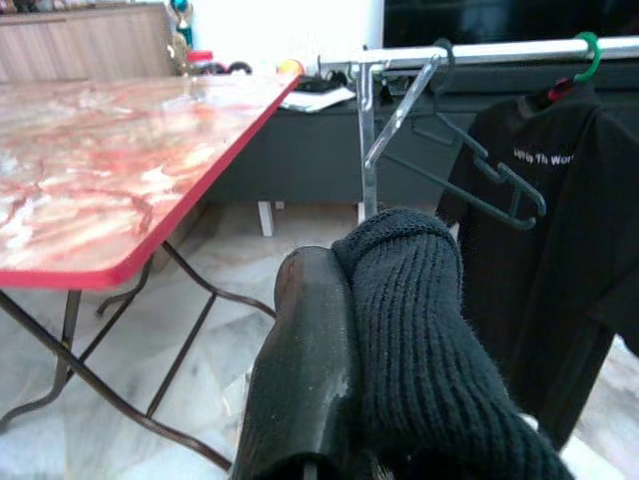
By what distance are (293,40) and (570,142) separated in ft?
4.060

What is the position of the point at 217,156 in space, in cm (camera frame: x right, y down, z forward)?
(-13.4, -11.5, 51.4)

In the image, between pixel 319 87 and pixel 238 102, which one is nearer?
pixel 238 102

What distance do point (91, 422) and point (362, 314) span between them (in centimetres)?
116.2

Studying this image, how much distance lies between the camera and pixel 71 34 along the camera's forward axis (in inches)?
41.16

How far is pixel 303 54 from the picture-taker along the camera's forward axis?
1.515 metres

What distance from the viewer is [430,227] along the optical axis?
80 millimetres

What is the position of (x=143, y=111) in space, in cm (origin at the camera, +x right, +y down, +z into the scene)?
(-33.0, -25.1, 74.0)

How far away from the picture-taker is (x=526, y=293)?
654 mm

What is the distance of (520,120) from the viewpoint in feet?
1.829

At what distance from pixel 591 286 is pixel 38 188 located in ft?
2.333

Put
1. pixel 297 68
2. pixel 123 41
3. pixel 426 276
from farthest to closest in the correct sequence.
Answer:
pixel 297 68 → pixel 123 41 → pixel 426 276

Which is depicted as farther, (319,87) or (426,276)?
(319,87)

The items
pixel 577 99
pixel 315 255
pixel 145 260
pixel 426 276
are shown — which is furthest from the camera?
pixel 577 99

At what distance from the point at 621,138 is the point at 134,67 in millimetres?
1342

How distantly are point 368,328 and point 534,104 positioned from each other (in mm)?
605

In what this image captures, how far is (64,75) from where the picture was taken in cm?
110.7

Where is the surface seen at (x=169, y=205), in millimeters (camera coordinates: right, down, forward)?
(-154, -42, 406)

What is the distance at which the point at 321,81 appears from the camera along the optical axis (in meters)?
1.331

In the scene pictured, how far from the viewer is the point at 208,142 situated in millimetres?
566

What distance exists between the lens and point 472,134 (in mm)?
622

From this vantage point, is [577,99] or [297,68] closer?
[577,99]

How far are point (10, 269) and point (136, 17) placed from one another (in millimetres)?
1285
